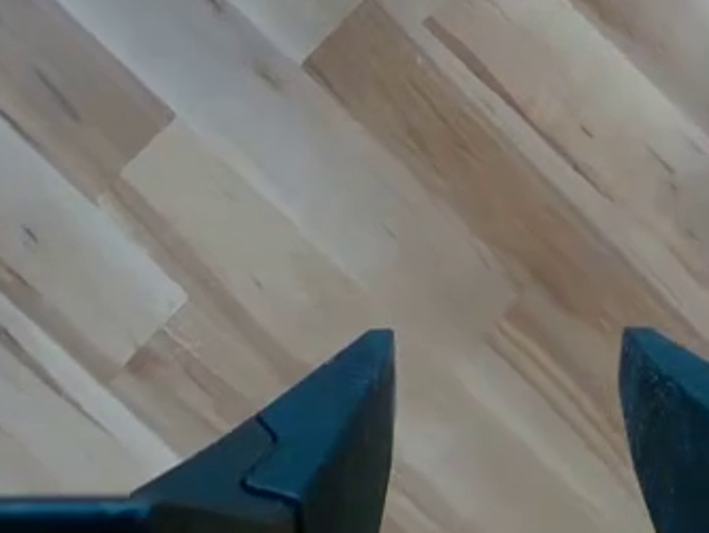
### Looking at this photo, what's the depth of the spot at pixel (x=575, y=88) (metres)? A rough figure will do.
About 0.26 metres.

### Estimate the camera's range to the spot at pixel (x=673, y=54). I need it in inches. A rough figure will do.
About 10 inches.

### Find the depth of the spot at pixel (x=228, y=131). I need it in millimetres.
About 264 millimetres.

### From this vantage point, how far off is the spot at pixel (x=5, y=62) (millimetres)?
About 269 millimetres.

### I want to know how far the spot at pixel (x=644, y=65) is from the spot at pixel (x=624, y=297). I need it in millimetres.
About 92 millimetres.

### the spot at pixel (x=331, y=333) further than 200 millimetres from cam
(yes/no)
Yes.

